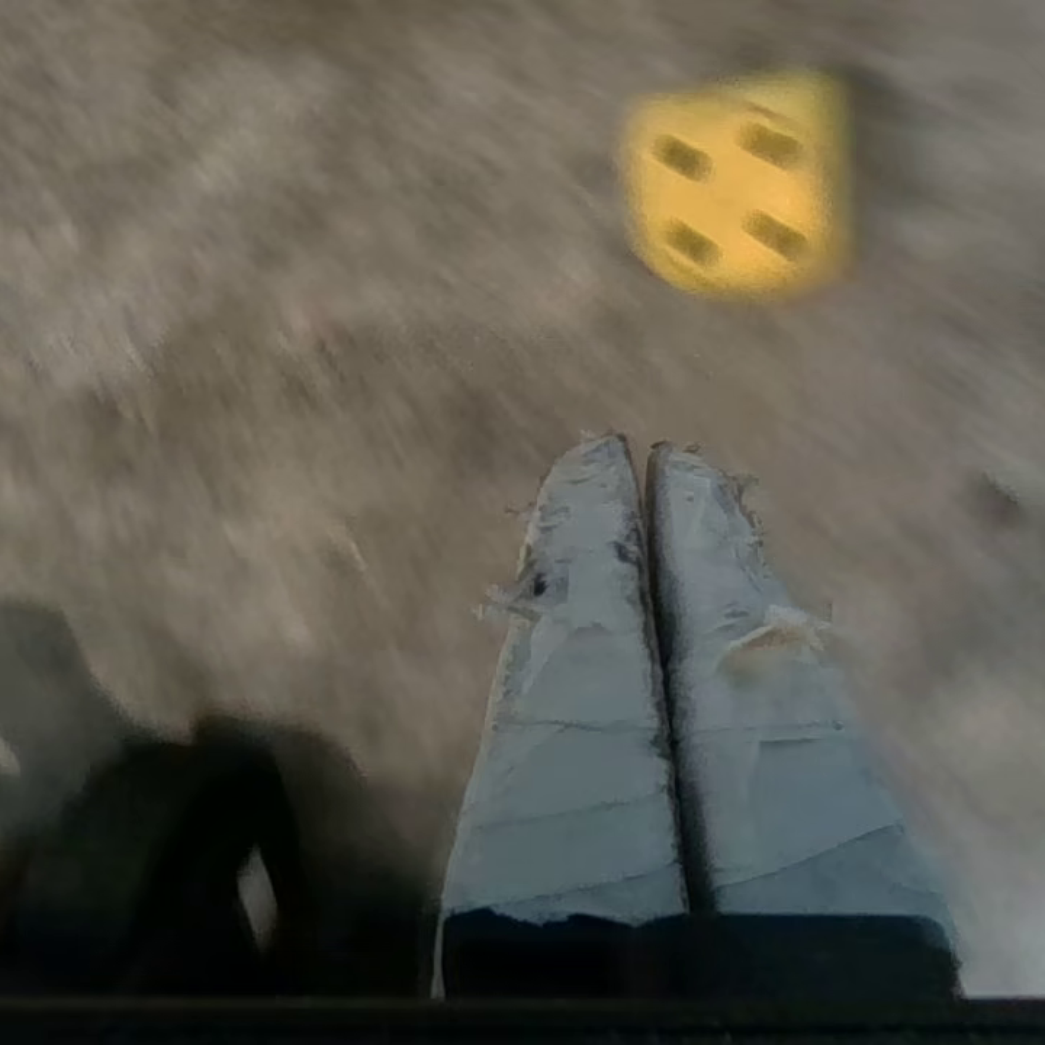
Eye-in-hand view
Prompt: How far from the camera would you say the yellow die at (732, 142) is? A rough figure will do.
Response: 24cm

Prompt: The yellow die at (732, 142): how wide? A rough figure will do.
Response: 6cm

